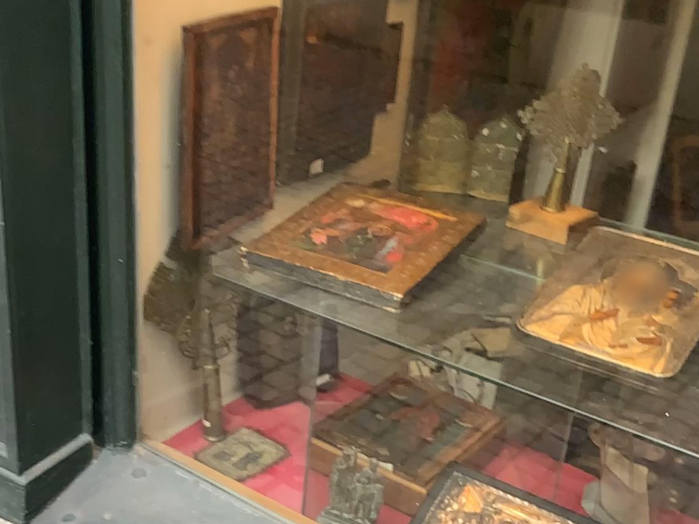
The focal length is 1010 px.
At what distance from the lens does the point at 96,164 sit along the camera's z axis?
4.98 ft

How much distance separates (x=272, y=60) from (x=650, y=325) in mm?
761

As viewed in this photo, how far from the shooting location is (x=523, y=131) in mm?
1188

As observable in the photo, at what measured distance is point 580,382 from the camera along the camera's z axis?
1294mm

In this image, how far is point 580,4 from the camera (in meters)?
1.11

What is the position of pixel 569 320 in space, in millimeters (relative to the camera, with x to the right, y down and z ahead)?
(306, 82, 1416)

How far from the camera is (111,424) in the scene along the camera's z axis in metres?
1.71

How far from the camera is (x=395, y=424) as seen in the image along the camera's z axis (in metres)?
1.87

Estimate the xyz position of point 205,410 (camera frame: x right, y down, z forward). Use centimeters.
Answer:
(-27, 28, 188)

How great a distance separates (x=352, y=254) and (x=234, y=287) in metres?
0.37

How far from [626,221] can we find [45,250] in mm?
832

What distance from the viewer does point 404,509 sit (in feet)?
5.32

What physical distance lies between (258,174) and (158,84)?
0.29 metres

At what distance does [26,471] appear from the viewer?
1.58 metres

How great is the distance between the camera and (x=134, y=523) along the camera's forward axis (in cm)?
158

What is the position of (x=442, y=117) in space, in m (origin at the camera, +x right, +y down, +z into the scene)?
(0.11, -0.18, 1.24)
